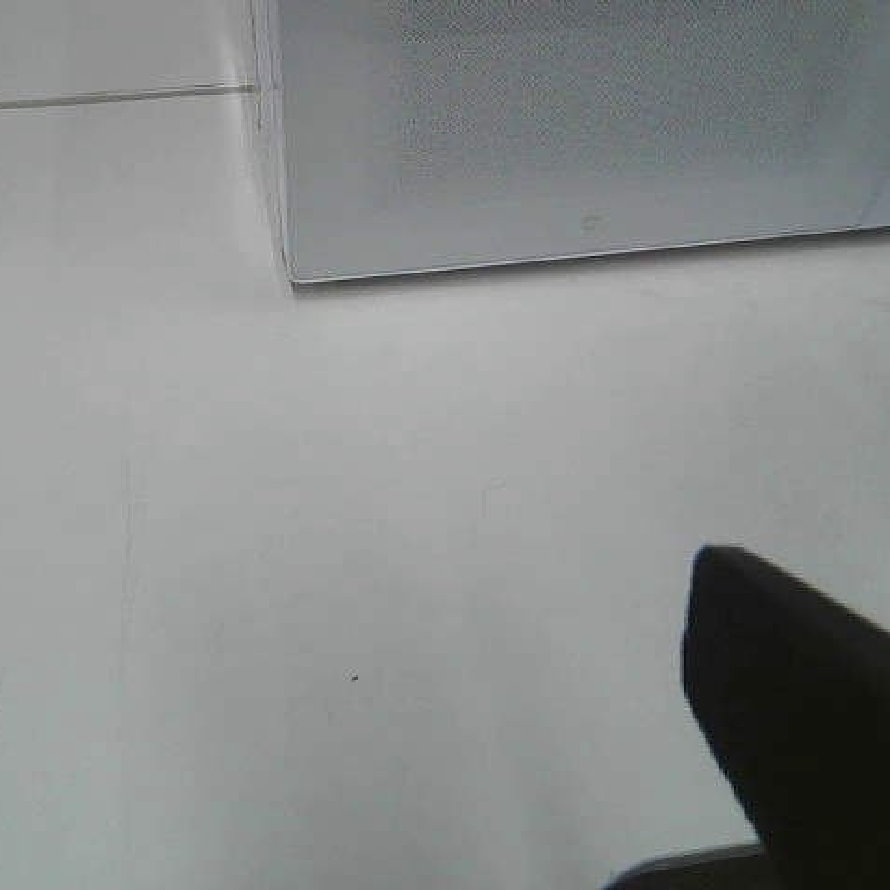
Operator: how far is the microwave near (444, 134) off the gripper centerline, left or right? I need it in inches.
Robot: right: 2.3 in
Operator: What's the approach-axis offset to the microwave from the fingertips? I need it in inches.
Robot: ~15.0 in
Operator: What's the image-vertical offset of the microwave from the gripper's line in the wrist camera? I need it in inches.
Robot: up: 1.4 in
